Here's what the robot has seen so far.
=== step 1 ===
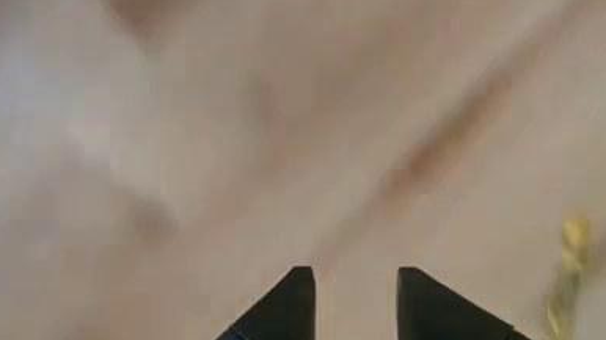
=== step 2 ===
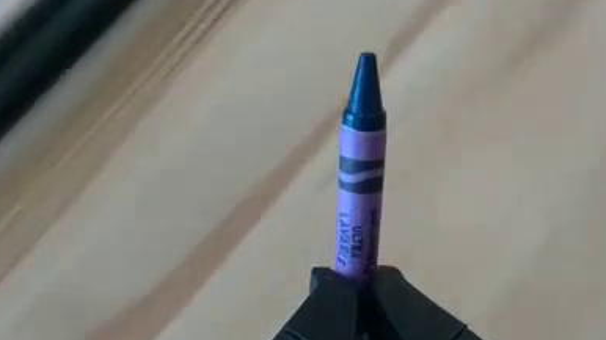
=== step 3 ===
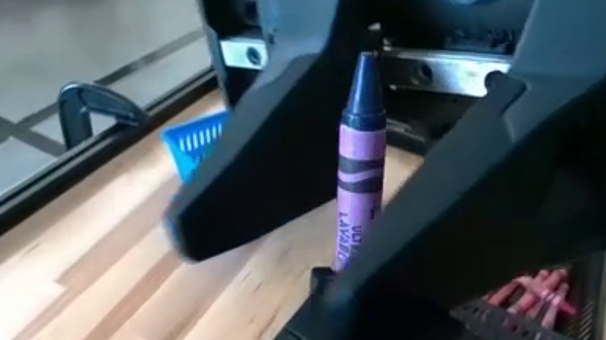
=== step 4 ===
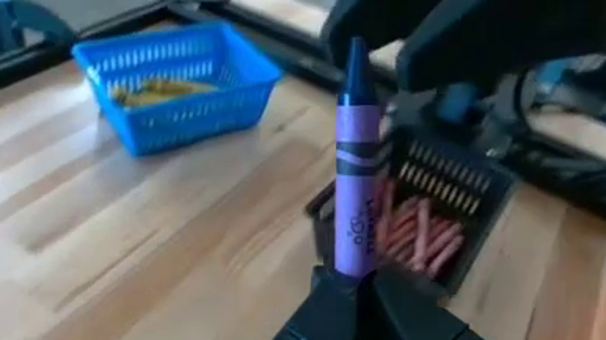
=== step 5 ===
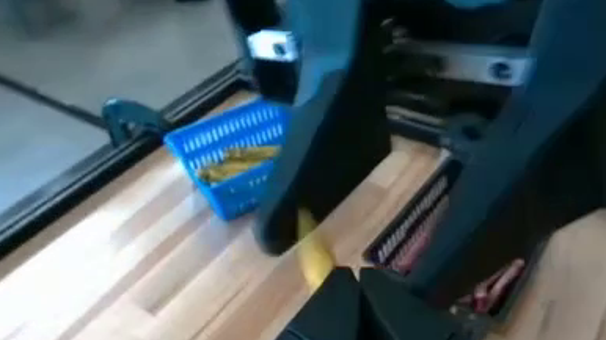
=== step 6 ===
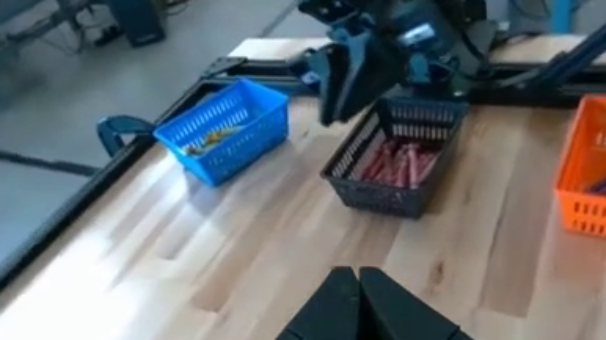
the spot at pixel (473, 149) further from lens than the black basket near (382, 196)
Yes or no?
Yes.
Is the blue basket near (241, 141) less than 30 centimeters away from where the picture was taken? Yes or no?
No.
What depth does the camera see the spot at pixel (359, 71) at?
Roughly 46.1 centimeters.
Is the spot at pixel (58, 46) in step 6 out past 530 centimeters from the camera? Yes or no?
No.
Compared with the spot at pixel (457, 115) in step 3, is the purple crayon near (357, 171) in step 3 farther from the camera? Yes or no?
No.
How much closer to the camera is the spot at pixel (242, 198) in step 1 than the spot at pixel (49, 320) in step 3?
17.4 centimeters.
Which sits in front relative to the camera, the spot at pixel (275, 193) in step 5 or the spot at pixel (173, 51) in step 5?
The spot at pixel (275, 193) in step 5.
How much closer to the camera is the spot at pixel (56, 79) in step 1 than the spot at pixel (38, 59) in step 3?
232.7 centimeters.
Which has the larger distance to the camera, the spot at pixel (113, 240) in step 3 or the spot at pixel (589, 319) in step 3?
The spot at pixel (113, 240) in step 3.
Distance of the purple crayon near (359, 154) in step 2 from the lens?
Roughly 9.1 centimeters.
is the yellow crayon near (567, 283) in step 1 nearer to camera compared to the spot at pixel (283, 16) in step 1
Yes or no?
No.
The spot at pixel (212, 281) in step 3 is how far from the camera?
Roughly 39.6 centimeters.
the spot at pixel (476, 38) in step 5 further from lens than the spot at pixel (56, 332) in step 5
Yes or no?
No.
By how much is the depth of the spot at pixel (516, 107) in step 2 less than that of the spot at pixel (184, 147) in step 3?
26.5 centimeters.
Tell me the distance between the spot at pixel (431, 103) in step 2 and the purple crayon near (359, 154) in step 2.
Roughly 12.0 centimeters.
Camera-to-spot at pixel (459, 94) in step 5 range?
Roughly 16.5 centimeters.
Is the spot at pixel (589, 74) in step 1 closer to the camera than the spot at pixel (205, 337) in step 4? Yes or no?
Yes.
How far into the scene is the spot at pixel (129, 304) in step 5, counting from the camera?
Roughly 43.9 centimeters.
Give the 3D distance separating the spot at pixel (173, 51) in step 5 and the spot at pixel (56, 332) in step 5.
Roughly 269.4 centimeters.
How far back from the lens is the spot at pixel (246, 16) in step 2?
Roughly 20.5 centimeters.
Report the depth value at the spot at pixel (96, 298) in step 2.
Roughly 18.3 centimeters.
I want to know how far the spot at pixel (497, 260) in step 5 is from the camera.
Roughly 10.7 centimeters.
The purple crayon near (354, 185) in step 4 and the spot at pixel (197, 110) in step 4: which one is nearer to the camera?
The purple crayon near (354, 185) in step 4.
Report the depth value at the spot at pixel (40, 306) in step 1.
Roughly 18.4 centimeters.
